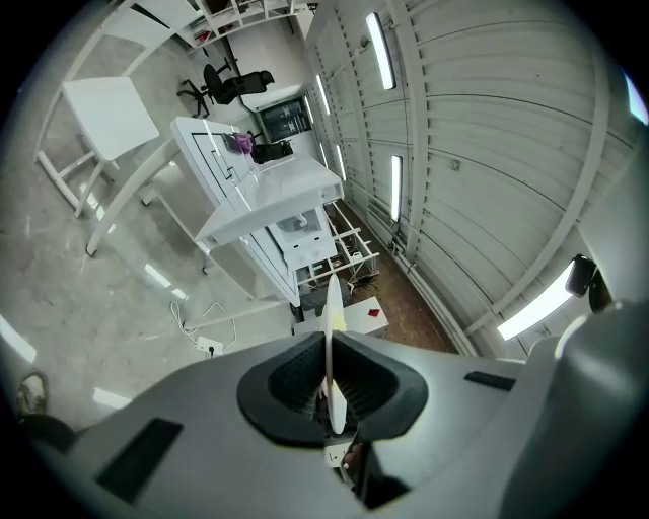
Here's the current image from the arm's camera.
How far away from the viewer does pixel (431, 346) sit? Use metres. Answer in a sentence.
I'd estimate 2.21 metres.

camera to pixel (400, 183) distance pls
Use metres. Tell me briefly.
Looks like 2.25 metres.

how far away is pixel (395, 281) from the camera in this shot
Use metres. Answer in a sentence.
Pixel (395, 281) sits about 3.20 metres away.

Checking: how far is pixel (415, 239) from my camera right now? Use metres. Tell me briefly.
Close to 2.90 metres.

